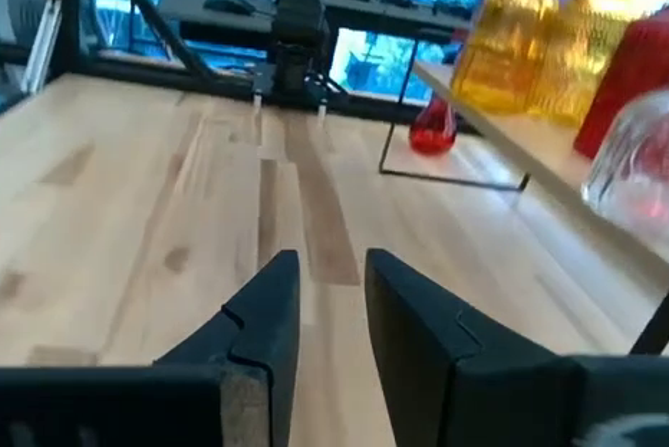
### how far to strafe and how far to raise or lower to aim at the yellow vase at (597,13)
Tell me briefly.
Shift it 22.3 centimeters right and 5.7 centimeters up.

### In gripper-forward terms, how far away is the yellow vase at (597,13) from the tips? Tell me briefly.
About 28.1 centimeters along the axis.

